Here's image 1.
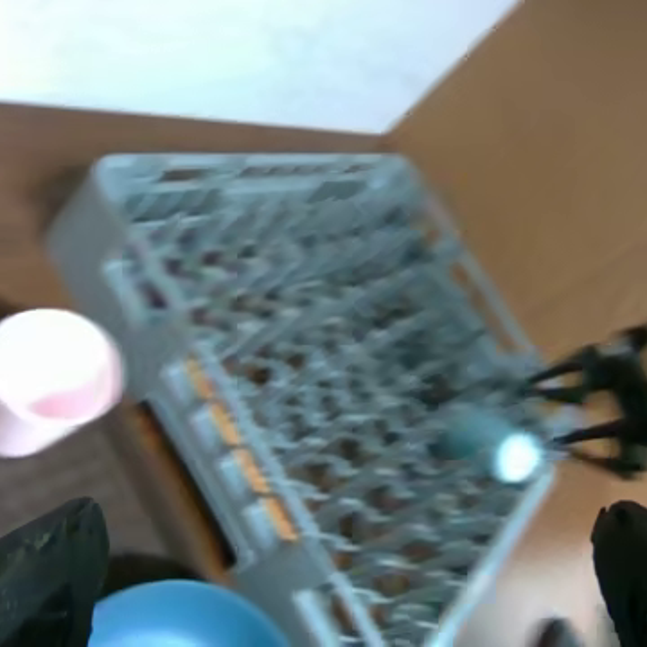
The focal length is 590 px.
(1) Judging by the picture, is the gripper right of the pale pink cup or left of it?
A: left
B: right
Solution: B
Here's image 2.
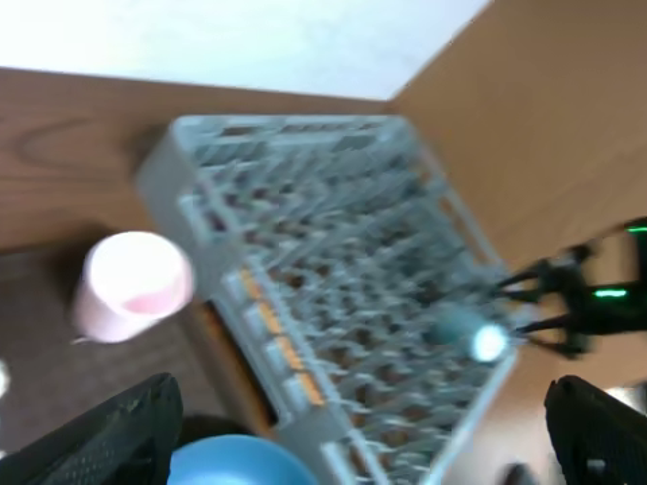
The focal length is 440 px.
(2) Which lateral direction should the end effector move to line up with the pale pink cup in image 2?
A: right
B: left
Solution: B
